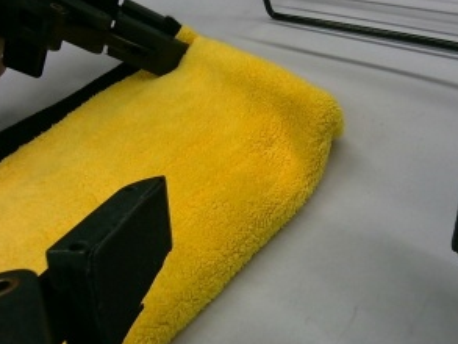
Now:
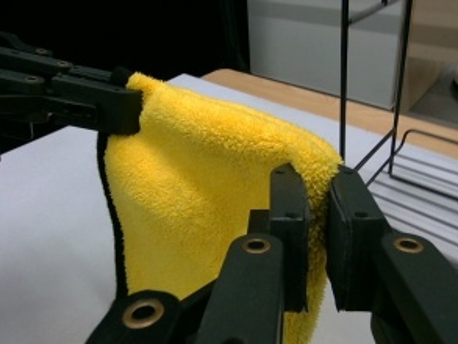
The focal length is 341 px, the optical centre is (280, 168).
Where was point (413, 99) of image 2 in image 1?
out of view
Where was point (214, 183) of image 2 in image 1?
moved
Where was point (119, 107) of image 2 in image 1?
moved
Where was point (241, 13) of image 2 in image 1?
out of view
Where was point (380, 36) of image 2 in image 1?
out of view
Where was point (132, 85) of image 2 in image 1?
moved
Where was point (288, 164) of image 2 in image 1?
moved
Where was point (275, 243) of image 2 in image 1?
on the gripper
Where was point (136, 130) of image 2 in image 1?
moved
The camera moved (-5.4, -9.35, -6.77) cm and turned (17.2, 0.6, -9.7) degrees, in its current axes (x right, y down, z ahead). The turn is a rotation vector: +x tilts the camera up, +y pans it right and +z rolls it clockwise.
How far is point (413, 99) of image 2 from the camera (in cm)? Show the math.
In image 1: out of view, so can't triangulate
Estimated depth ≈ 170.4 cm
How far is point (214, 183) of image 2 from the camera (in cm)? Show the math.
In image 1: it moved, so can't triangulate
Estimated depth ≈ 14.4 cm
